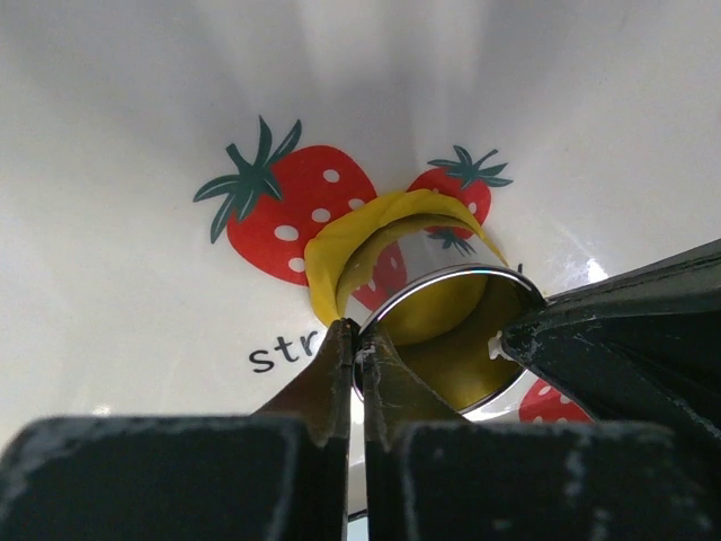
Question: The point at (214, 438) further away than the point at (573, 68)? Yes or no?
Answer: No

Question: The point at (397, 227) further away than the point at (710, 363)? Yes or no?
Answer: Yes

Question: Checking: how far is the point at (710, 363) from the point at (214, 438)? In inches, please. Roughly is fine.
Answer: 4 inches

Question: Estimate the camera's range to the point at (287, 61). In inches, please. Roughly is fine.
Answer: 5 inches

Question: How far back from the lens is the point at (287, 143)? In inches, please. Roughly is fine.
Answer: 5 inches

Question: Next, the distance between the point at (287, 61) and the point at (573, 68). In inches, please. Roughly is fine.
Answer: 3 inches

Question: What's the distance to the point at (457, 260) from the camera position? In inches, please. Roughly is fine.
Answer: 5 inches

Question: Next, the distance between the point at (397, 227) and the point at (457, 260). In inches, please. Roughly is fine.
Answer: 1 inch

